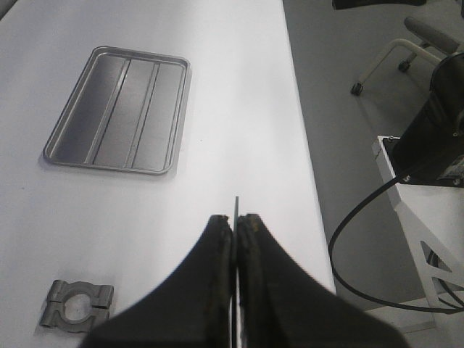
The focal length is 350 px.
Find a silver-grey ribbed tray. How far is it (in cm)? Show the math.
Position in the image: (121, 119)
Opposite edges: (68, 103), (182, 120)
Span in pixels = √((182 - 68)² + (120 - 103)²) = 115 px
Actual span ≈ 15.0 cm
Distance from the camera = focal length · actual span / span in pixels = 350 · 15.0 / 115 = 45.7 cm
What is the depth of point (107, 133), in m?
0.454
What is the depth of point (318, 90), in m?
2.134
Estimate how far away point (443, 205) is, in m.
0.449
